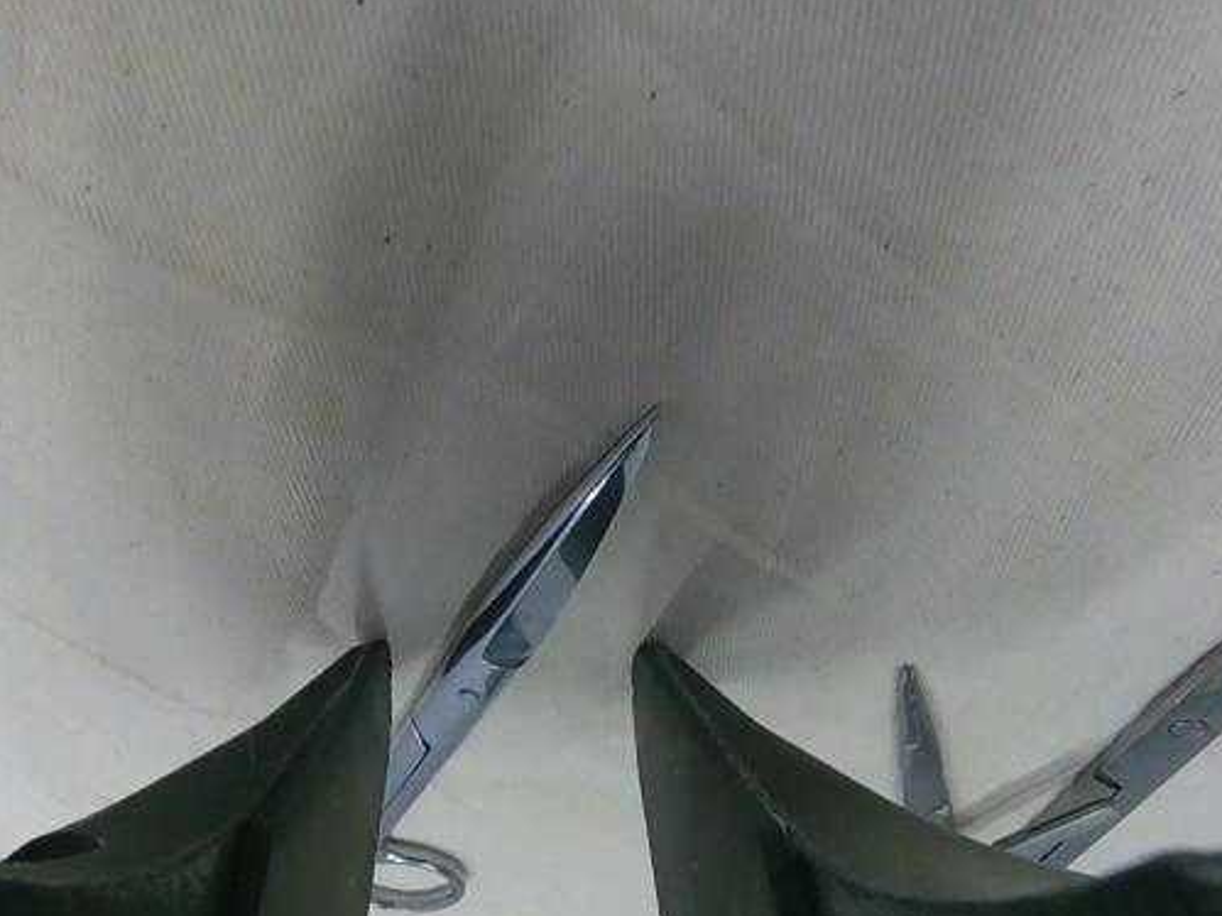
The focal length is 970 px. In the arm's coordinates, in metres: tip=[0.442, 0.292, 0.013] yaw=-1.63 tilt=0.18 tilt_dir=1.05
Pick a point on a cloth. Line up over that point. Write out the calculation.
Cloth: at (184, 304)
Spot straight below the gripper: (512, 670)
Offset right in the image: about -0.035 m
Offset up in the image: about 0.064 m
Image right, in the arm's axes = (cos(yaw), sin(yaw)) = (cos(-1.63), sin(-1.63)) = (-0.059, -0.998)
Image up, in the arm's axes = (-sin(yaw), cos(yaw)) = (0.998, -0.059)
Move = offset right * image right + offset up * image up = -0.035 * (-0.059, -0.998) + 0.064 * (0.998, -0.059) = (0.066, 0.031) m
New position = tip + move = (0.442, 0.292) + (0.066, 0.031) = (0.508, 0.323) m
Distance to move = sqrt(0.066^2 + 0.031^2) = 0.073 m
Already lined up (within 0.02 m)? 0.073 >= 0.02, so no
